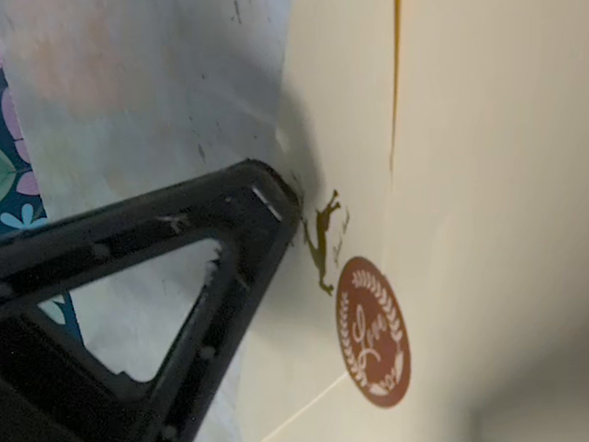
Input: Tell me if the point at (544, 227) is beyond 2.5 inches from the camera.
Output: Yes
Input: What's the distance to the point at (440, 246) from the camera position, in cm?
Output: Depth: 10.2 centimetres.
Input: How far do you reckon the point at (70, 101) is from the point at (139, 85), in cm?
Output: It's about 10.6 centimetres.
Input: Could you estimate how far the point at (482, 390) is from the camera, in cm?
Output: 10.0 centimetres.
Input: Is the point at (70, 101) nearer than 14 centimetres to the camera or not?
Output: No
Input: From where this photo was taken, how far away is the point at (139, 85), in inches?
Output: It's roughly 9.0 inches from the lens.
